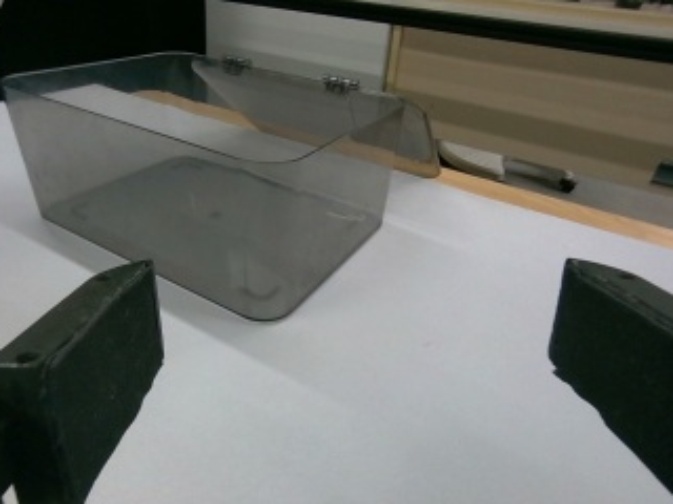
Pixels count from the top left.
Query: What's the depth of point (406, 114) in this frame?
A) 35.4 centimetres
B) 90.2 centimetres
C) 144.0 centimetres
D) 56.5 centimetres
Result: A)
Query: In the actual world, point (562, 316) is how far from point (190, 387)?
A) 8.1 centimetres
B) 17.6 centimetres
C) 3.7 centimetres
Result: B)
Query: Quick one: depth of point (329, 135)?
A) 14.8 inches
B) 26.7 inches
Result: A)
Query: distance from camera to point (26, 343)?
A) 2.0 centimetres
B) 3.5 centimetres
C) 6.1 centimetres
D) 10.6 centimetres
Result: C)
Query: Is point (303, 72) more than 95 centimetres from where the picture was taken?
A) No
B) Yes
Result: B)
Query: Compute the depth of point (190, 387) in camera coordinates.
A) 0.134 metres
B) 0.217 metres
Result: B)
